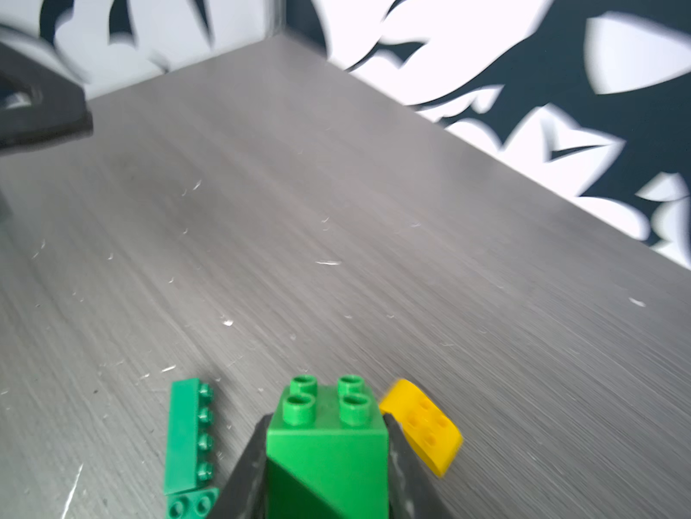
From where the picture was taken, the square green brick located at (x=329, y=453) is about 0.075 metres away.
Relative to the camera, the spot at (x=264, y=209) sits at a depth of 0.344 metres.
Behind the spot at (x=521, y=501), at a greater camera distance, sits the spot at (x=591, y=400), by 0.053 metres.
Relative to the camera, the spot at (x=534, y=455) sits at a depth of 0.241 metres.
